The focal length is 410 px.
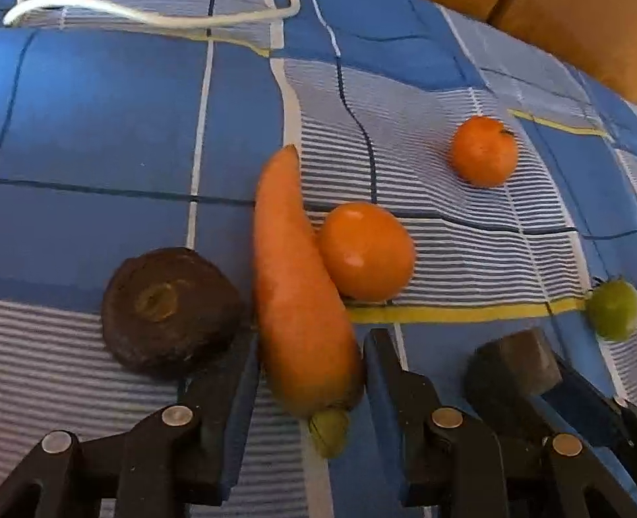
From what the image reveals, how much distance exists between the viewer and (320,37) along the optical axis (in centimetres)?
22.9

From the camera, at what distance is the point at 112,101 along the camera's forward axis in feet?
0.506

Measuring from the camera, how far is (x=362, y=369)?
11.8cm

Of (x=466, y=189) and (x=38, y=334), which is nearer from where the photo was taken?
(x=38, y=334)

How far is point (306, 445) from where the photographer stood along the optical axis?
0.122 m

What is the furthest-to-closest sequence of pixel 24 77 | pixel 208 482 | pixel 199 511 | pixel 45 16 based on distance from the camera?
pixel 45 16 > pixel 24 77 > pixel 199 511 > pixel 208 482

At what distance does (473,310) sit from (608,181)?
0.215 meters

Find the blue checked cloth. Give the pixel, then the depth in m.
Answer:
(83, 116), 0.148 m

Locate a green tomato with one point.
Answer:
(613, 309)

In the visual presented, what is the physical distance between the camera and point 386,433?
85mm

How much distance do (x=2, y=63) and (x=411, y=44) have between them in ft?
0.855

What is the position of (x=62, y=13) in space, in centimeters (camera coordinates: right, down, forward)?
(-14.6, -13.7, 16.4)

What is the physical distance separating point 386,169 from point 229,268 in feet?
0.305

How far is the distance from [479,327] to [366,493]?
3.37 inches

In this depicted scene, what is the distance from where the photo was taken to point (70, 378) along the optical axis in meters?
0.107

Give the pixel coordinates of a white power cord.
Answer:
[171, 22]

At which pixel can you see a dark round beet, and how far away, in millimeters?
(169, 311), 110 millimeters

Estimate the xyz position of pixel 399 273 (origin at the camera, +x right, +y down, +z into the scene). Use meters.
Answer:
(0.029, 0.005, 0.142)

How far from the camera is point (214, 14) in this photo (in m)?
0.200

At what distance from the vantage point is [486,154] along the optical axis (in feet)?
0.628

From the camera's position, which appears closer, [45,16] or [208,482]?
[208,482]

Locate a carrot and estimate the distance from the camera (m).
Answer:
[297,273], 0.127 m
